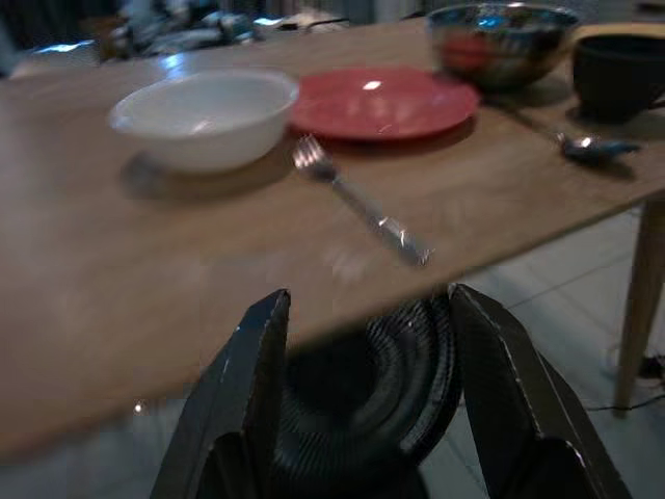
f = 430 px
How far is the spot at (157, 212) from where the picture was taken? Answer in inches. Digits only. 12.2
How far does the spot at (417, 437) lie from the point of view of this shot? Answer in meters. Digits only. 0.530
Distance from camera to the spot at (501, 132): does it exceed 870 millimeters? no
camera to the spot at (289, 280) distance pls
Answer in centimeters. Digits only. 24.6
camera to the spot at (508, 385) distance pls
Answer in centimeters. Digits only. 7.4
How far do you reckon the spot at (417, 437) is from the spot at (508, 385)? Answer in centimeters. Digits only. 50.7
